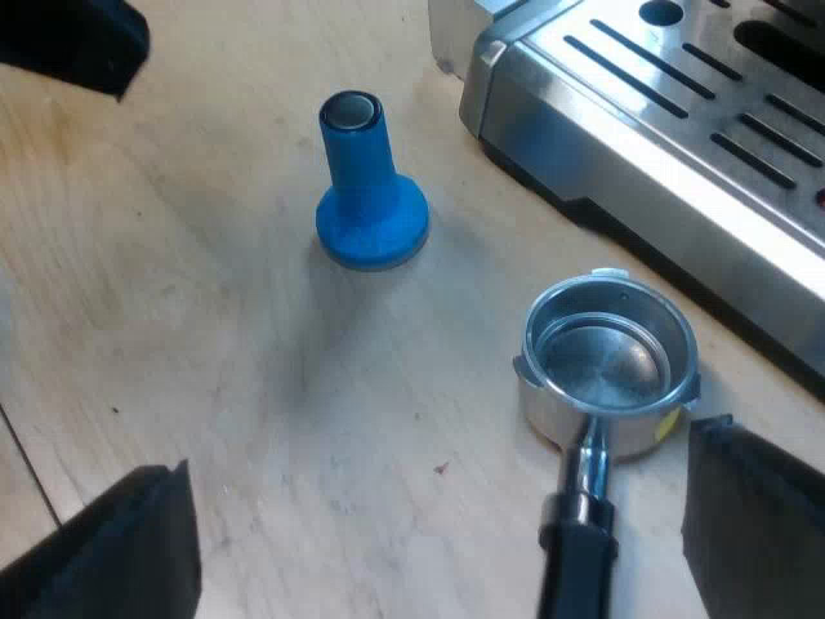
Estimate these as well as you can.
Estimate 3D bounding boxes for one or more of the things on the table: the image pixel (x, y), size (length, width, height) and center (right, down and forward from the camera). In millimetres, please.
1. blue tamper: [371, 216]; [48, 36, 70]; [-20, -49, 328] mm

